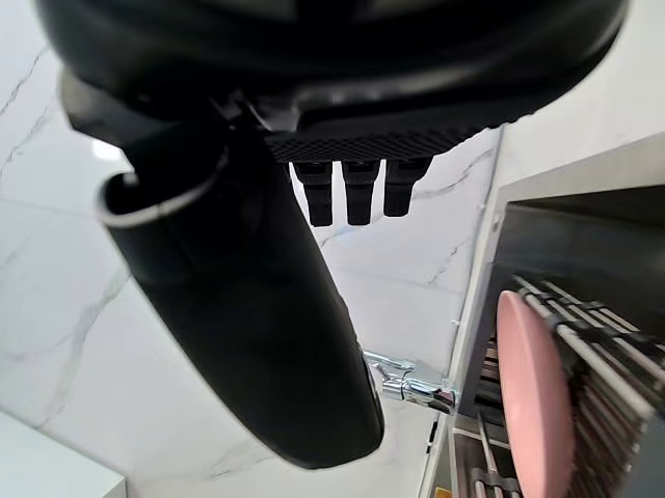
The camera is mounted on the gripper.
**Question:** How long would a straight line from pixel x=597, y=330 to pixel x=88, y=344 be in millimetres?
**Answer:** 1033

**Question:** How do pixel x=88, y=344 and pixel x=638, y=334 compare, which is closer to the camera?
**Answer:** pixel x=638, y=334

**Question:** Estimate depth: pixel x=352, y=263. Measure in millimetres.
**Answer:** 589

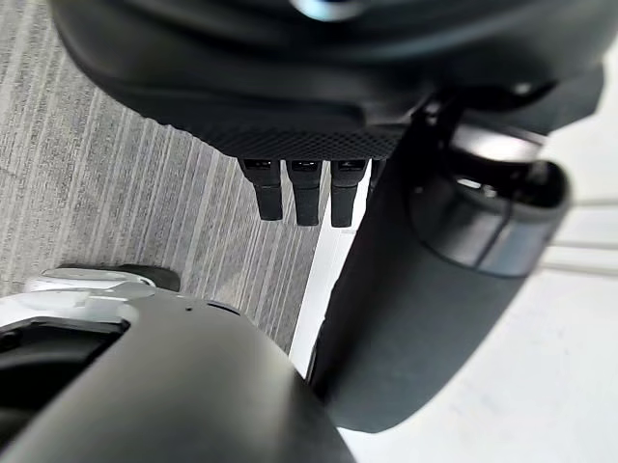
**Question:** How long would a straight line from pixel x=205, y=241 to pixel x=363, y=421 be in millimetres?
**Answer:** 597

**Question:** How do pixel x=601, y=189 and pixel x=205, y=241 compare, which is closer to the camera?
**Answer:** pixel x=601, y=189

**Question:** Estimate depth: pixel x=44, y=339. Measure in millimetres.
**Answer:** 64

